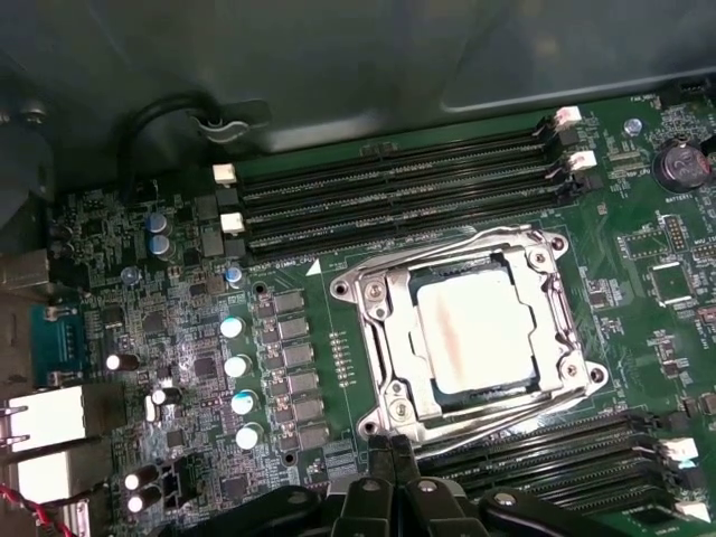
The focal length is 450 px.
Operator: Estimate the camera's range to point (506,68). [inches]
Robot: Close to 6.7 in.
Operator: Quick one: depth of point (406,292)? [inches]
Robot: 6.9 in from the camera.
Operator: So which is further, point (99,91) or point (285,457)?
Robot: Point (285,457) lies farther out.
